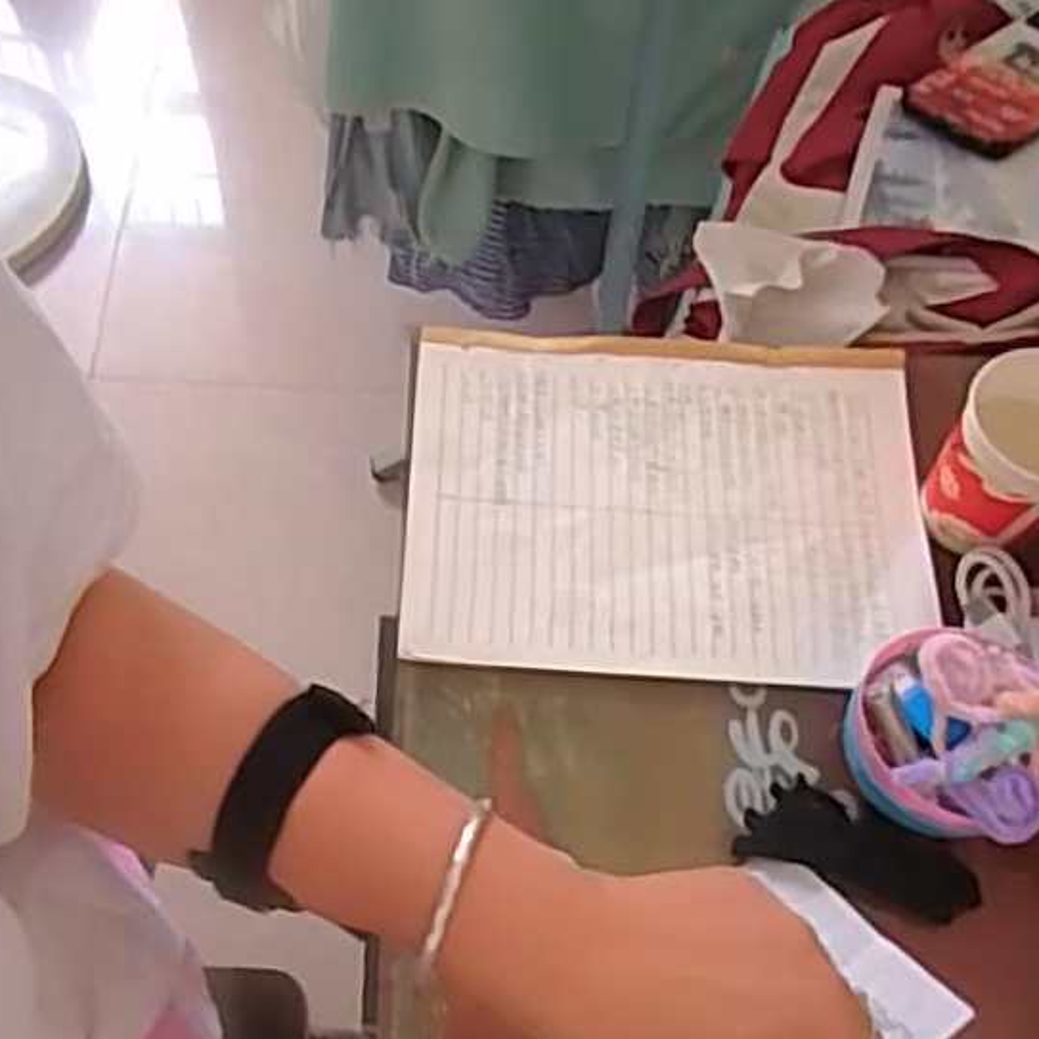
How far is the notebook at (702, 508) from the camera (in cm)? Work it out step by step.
Endpoints: (402, 515), (930, 543)
Real size ~ 26.5 cm
Size in the image = sqrt((930 - 402)**2 + (543 - 515)**2) = 529 px
Focal length ~ 1220 px
Distance from the camera = focal length * real size / size in the image = 1220 * 26.5 / 529 = 61.1 cm
